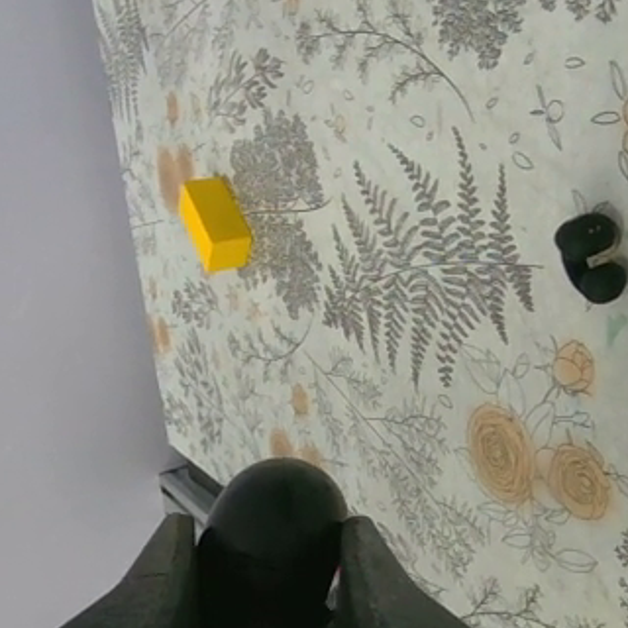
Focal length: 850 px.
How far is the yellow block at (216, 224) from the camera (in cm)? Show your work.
True span: about 5.7 cm
Opposite edges: (197, 179), (235, 267)
Apparent span = sqrt((235 - 197)^2 + (267 - 179)^2) = 96 px
Distance = focal length * true span / apparent span = 850 * 5.7 / 96 = 50.5 cm
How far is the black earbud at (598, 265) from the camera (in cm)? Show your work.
True span: about 2.6 cm
Opposite edges: (580, 216), (611, 300)
Apparent span = sqrt((611 - 580)^2 + (300 - 216)^2) = 90 px
Distance = focal length * true span / apparent span = 850 * 2.6 / 90 = 24.6 cm
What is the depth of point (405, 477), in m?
0.393
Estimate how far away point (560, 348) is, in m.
0.278
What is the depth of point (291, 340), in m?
0.470
